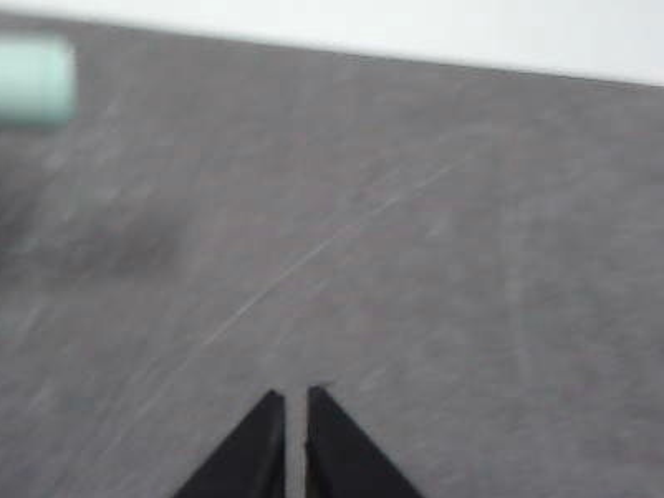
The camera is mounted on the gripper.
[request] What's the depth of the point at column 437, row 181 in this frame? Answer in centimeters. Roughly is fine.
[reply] I'd say 50 centimeters.
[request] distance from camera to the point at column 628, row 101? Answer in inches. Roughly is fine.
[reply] That's 28 inches.
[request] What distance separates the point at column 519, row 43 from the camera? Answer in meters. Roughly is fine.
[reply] Roughly 0.72 meters.
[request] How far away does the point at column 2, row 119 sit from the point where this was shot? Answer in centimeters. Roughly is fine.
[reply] Estimated at 26 centimeters.
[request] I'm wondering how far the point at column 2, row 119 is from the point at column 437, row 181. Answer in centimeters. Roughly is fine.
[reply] approx 31 centimeters
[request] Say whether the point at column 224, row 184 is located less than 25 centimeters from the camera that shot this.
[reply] no
